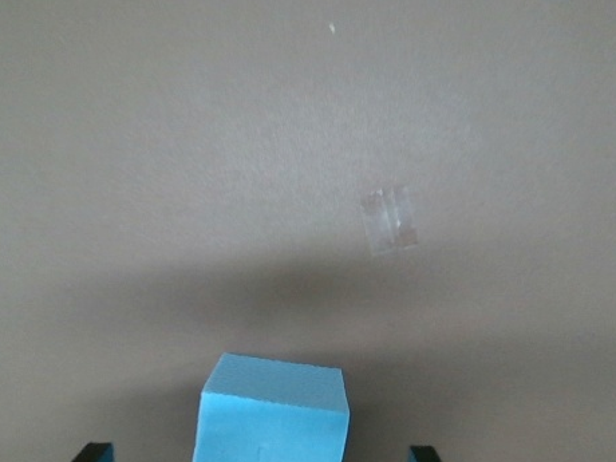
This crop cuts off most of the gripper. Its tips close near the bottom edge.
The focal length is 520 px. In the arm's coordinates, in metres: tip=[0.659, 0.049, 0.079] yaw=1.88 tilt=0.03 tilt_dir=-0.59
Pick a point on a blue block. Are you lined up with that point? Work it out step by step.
Blue block: pixel (264, 459)
Going straight down, the gripper lands at: (271, 406)
Error right in the image ≈ -0.003 m
Error up in the image ≈ -0.022 m
Image right, in the arm's axes = (cos(yaw), sin(yaw)) = (cos(1.88), sin(1.88)) = (-0.304, 0.953)
Image up, in the arm's axes = (-sin(yaw), cos(yaw)) = (-0.953, -0.304)
Move = error right * image right + error up * image up = -0.003 * (-0.304, 0.953) + (-0.022) * (-0.953, -0.304) = (0.022, 0.004) m
Target = tip + move = (0.659, 0.049) + (0.022, 0.004) = (0.681, 0.053) m
Distance to move = sqrt(0.022^2 + 0.004^2) = 0.022 m
Lined up (within 0.02 m)? 0.022 >= 0.02, so no
